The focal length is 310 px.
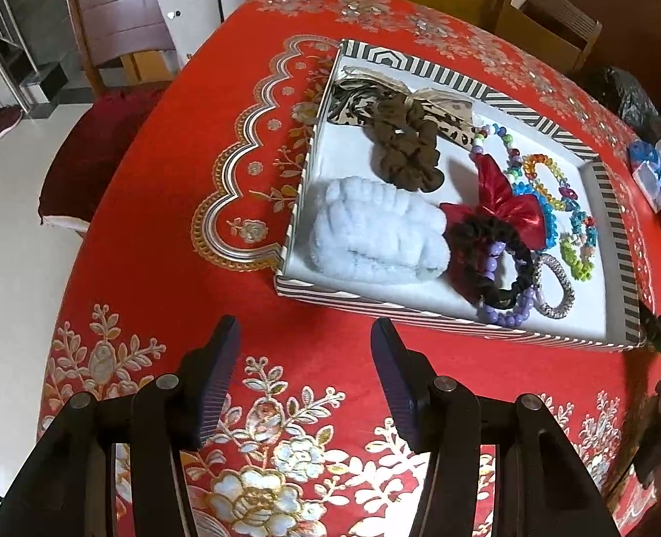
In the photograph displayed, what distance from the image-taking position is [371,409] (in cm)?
16.0

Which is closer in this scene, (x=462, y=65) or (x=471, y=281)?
(x=471, y=281)

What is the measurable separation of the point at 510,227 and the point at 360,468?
0.17m

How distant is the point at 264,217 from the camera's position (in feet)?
0.61

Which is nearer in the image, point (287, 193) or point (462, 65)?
point (287, 193)

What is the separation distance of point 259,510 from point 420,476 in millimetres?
95

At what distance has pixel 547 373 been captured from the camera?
0.607 ft

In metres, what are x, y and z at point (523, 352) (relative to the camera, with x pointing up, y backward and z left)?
(-0.062, -0.186, -0.141)

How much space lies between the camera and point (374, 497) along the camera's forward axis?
14.2cm

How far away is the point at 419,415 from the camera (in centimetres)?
7.3

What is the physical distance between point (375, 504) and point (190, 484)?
0.348 ft

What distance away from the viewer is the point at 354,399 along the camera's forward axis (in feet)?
0.53

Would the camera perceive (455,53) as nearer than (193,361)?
No

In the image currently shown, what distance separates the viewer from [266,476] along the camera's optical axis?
13.8 cm

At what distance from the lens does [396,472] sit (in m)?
0.15

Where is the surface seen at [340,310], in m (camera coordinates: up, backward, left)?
(-0.024, -0.176, -0.006)

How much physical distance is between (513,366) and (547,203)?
154 mm

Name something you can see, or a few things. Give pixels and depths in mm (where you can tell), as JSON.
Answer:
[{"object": "striped box", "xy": [408, 312], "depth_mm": 147}, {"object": "red bow", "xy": [503, 205], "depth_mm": 194}, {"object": "black scrunchie", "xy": [493, 245], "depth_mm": 178}, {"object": "red flowered tablecloth", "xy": [218, 140], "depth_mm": 201}, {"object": "pale blue fluffy band", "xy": [373, 235]}, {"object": "brown scrunchie", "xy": [403, 145], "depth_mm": 196}]
